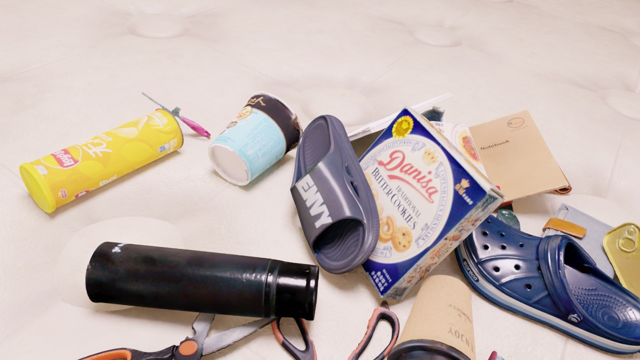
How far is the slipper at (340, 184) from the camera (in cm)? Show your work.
Edge pixels: (309, 123), (357, 267)
Real size parallel to the image plane ≈ 20.4 cm
Apparent size = √((357 − 309)² + (267 − 123)²) = 152 px
Focal length ≈ 460 px
Distance = focal length × real size / apparent size = 460 × 20.4 / 152 = 61.7 cm
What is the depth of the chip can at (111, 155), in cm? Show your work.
Edge pixels: (28, 193), (176, 119)
Real size parallel to the image plane ≈ 23.7 cm
Apparent size = √((176 − 28)² + (193 − 119)²) = 165 px
Distance = focal length × real size / apparent size = 460 × 23.7 / 165 = 66.1 cm
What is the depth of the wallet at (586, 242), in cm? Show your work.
Edge pixels: (543, 229), (614, 272)
Real size parallel to the image plane ≈ 12.0 cm
Apparent size = √((614 − 543)² + (272 − 229)²) = 83 px
Distance = focal length × real size / apparent size = 460 × 12.0 / 83 = 66.5 cm
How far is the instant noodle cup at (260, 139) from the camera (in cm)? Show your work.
Edge pixels: (288, 106), (219, 175)
Real size parallel to the image plane ≈ 14.8 cm
Apparent size = √((288 − 219)² + (175 − 106)²) = 98 px
Distance = focal length × real size / apparent size = 460 × 14.8 / 98 = 69.5 cm
